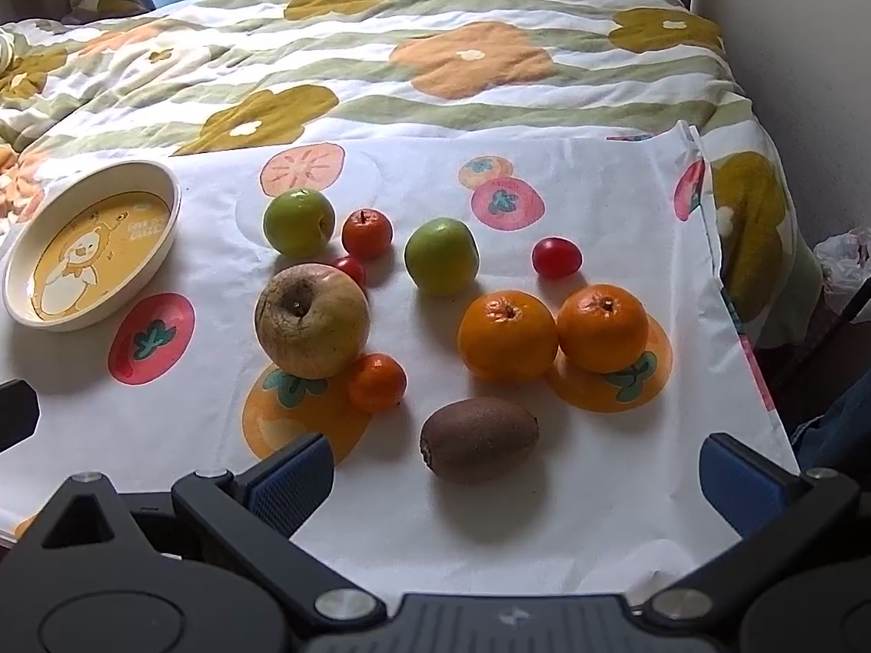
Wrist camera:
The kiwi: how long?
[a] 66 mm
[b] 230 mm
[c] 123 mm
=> a
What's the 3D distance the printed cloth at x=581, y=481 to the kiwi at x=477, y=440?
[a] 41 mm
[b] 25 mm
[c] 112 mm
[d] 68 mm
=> d
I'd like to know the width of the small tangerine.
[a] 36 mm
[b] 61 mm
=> a
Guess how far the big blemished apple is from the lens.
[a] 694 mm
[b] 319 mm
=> b
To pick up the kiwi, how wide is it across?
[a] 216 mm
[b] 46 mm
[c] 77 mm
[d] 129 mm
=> b
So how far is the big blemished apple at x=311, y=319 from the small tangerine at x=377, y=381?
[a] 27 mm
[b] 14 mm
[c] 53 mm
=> c
